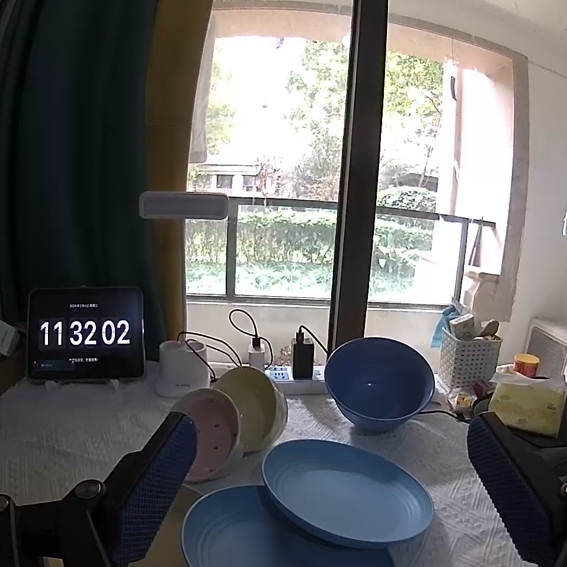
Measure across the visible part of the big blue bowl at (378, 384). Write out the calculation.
Physical size ≈ 15.7 cm
Opposite edges: (353, 339), (405, 421)
Size in pixels = √((405 - 353)² + (421 - 339)²) = 97 px
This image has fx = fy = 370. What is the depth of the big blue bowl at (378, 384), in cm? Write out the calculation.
Depth = focal length · physical size / size in pixels = 370 · 15.7 / 97 = 59.9 cm
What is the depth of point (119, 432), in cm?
45.8
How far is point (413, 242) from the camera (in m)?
2.315
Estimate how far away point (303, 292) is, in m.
2.285
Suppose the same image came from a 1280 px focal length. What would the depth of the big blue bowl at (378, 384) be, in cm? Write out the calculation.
Depth = focal length · physical size / size in pixels = 1280 · 15.7 / 97 = 207.2 cm
